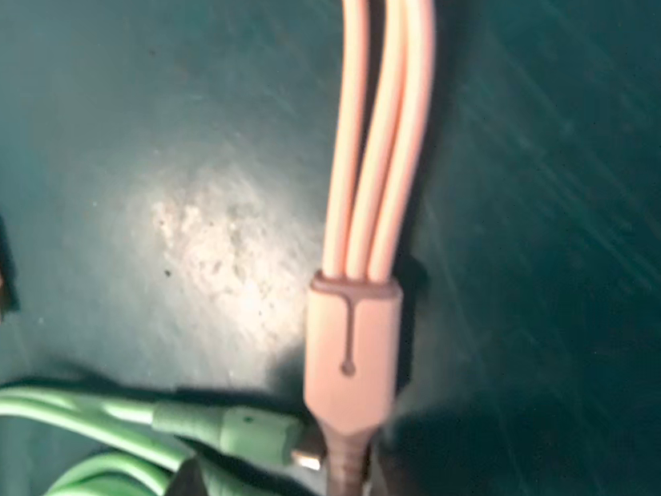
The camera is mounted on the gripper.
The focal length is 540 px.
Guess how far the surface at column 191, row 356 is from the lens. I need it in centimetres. 11.1 centimetres
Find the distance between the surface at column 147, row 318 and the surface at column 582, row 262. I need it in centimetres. 8.2 centimetres
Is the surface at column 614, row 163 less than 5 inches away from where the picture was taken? yes
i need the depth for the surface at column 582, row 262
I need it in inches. 3.2 inches
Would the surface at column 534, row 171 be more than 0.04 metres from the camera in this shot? yes
